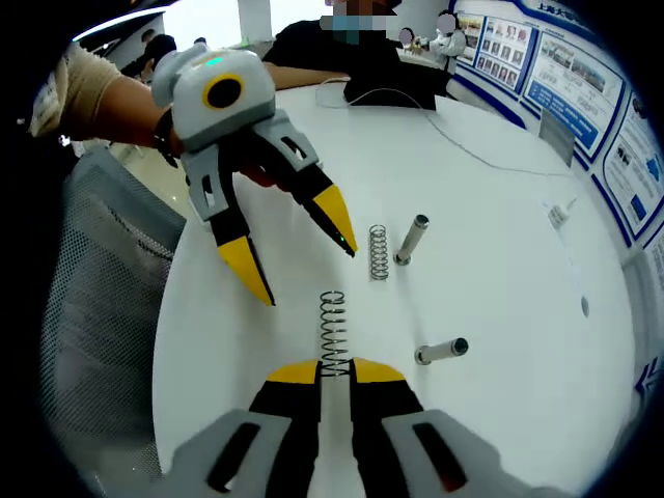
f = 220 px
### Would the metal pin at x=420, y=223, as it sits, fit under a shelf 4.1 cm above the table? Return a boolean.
False

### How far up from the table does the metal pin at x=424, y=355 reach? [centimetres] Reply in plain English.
In this pose, the height of the metal pin at x=424, y=355 is 5.7 cm.

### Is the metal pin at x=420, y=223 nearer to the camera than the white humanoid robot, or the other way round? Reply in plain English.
Of the white humanoid robot and the metal pin at x=420, y=223, nearest the camera position is the white humanoid robot.

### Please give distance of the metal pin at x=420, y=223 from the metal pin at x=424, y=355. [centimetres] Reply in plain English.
The Euclidean distance from the metal pin at x=420, y=223 to the metal pin at x=424, y=355 measures 10.0 cm.

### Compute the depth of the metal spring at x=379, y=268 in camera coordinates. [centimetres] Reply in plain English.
Along the camera's viewing axis, the metal spring at x=379, y=268 is 19.5 cm out.

